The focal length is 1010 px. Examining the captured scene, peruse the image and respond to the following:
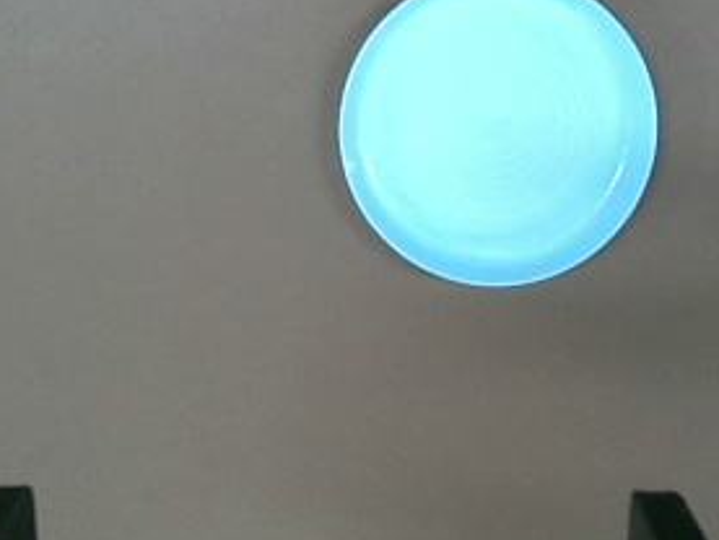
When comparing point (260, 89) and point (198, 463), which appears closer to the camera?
point (260, 89)

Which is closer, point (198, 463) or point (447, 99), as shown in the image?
point (447, 99)

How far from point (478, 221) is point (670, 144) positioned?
0.125 m

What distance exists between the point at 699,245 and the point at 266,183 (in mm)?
267

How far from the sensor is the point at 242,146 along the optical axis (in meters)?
0.605

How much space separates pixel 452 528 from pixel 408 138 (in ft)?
0.818

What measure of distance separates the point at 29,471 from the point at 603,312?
1.221 ft

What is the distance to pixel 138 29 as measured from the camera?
59.1cm

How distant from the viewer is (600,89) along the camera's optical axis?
583 millimetres

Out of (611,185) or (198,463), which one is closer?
(611,185)

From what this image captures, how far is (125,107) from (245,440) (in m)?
0.218

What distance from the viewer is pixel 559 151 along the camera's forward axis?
59.3cm

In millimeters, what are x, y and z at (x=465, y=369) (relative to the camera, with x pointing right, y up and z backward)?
(66, -61, -632)

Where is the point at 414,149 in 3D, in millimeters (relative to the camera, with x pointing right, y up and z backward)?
(33, 73, -598)

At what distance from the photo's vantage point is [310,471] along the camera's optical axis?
2.128 feet

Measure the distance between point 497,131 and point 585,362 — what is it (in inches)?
6.10

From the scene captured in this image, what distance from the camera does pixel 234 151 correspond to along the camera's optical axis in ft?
1.987

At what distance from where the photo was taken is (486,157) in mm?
597

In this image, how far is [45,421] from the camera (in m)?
0.646

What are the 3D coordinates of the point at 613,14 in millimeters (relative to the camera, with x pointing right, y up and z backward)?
(151, 152, -581)

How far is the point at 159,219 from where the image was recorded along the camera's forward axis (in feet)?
2.021
